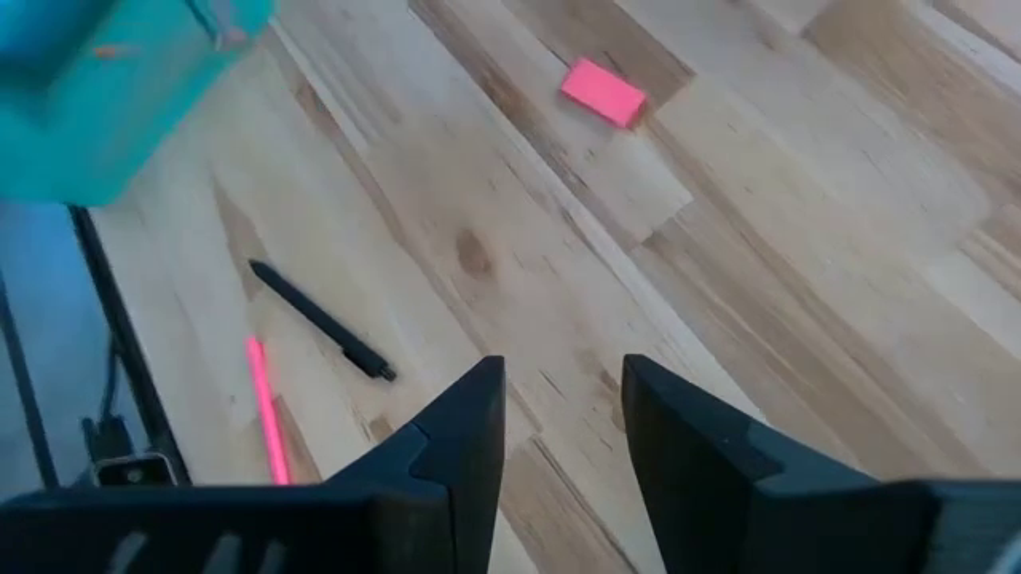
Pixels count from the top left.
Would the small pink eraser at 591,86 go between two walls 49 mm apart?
yes
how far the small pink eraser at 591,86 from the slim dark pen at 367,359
Estimated: 199 mm.
